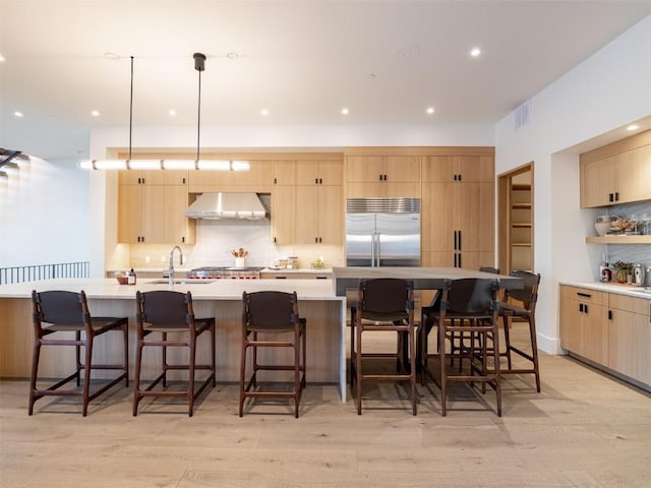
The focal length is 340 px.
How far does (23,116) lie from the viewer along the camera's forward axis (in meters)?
4.91

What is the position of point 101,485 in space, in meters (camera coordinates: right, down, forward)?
(-1.19, 1.28, 1.79)

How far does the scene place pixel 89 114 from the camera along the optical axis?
482 centimetres

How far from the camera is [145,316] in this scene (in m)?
2.52

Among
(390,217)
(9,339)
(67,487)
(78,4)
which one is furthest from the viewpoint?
(390,217)

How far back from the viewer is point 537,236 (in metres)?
4.18

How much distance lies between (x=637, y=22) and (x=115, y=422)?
515 cm

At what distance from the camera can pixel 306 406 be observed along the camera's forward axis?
2650 millimetres

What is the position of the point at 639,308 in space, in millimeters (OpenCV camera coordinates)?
(2692, 554, 2902)

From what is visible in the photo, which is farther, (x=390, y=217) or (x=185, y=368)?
(x=390, y=217)

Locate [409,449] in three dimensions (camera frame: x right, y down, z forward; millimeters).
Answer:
(522, 1282, 2105)

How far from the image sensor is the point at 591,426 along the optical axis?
2.38 meters

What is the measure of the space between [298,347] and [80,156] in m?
7.50

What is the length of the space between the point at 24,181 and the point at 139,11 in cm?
744

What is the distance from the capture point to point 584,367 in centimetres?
352

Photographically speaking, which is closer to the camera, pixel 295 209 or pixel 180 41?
pixel 180 41

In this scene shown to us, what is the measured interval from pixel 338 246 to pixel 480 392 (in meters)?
3.41

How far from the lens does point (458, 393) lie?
2.89m

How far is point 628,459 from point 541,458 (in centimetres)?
52

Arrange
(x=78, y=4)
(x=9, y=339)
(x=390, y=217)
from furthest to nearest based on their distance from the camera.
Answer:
1. (x=390, y=217)
2. (x=9, y=339)
3. (x=78, y=4)

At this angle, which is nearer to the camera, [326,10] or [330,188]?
[326,10]

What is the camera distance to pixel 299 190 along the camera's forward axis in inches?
221

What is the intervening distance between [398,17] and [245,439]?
3.34m
